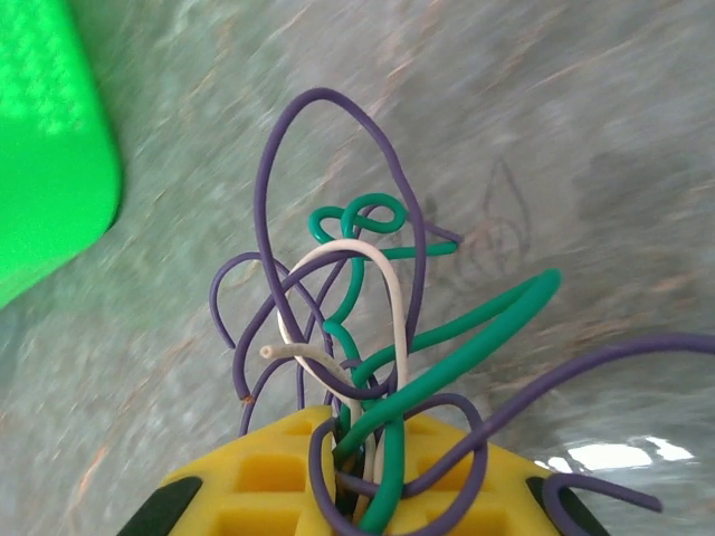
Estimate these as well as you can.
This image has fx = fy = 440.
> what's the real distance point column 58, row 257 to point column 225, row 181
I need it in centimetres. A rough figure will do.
9 centimetres
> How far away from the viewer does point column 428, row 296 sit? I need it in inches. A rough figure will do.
5 inches
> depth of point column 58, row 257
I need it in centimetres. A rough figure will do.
19 centimetres
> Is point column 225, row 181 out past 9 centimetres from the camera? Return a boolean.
True
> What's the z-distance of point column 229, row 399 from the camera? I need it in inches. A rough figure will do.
7 inches
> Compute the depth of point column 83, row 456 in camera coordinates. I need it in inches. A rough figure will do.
10 inches
